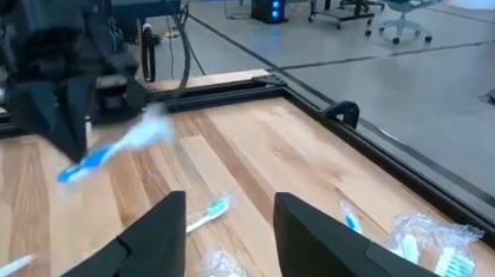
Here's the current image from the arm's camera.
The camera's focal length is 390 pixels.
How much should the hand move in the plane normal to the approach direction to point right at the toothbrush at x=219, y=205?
Right by 22 millimetres, down by 205 millimetres.
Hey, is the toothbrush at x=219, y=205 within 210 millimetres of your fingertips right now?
No.
